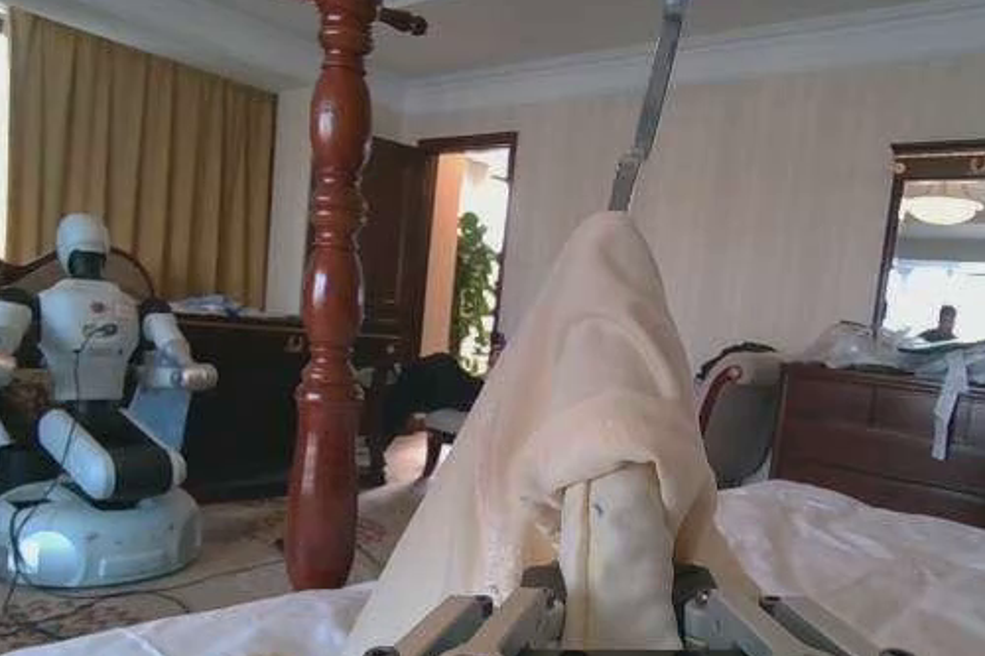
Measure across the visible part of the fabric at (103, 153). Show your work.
Physical size ≈ 153.1 cm
Opposite edges: (11, 143), (270, 172)
Apparent size = √((270 − 11)² + (172 − 143)²) = 261 px
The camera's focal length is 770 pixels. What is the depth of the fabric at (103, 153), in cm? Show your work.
Distance = focal length × physical size ÷ apparent size = 770 × 153.1 ÷ 261 = 451.7 cm
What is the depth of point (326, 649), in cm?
72.8
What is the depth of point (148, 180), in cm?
480.1
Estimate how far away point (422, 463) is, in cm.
455.4
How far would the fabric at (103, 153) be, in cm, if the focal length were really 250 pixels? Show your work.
Distance = focal length × physical size ÷ apparent size = 250 × 153.1 ÷ 261 = 146.6 cm
